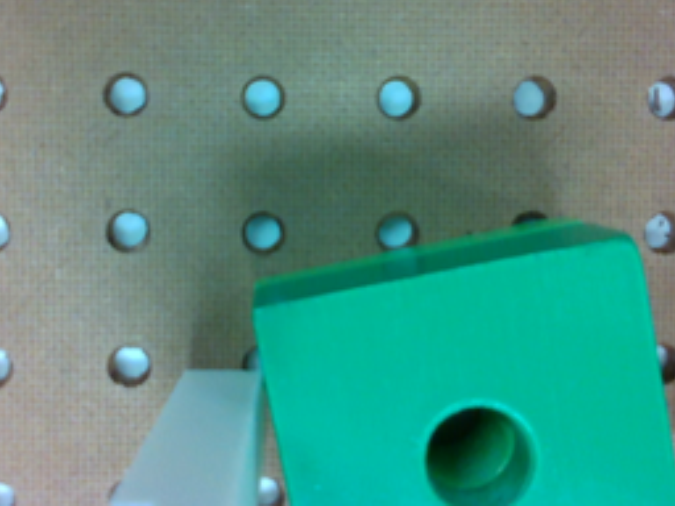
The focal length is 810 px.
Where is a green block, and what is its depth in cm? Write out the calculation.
Pixel: (475, 370)
Edges: (275, 418), (655, 355)
Apparent span = √((655 − 275)² + (418 − 355)²) = 385 px
True span ≈ 5.8 cm
Depth = focal length × true span ÷ apparent span = 810 × 5.8 ÷ 385 = 12.2 cm
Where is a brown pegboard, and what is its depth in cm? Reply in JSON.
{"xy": [54, 22], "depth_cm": 14.8}
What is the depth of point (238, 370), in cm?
15.3
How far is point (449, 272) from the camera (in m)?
0.122
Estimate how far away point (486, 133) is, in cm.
15.2
